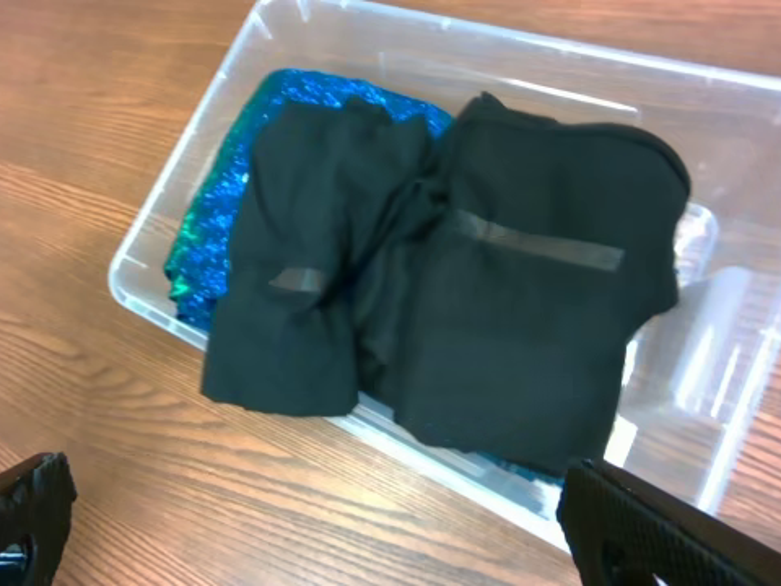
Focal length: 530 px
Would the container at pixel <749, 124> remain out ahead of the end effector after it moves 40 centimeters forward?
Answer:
no
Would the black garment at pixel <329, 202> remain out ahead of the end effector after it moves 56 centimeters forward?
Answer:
no
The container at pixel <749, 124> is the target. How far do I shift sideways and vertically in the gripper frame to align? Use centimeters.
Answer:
right 25 / up 3
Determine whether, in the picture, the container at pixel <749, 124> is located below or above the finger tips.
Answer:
above
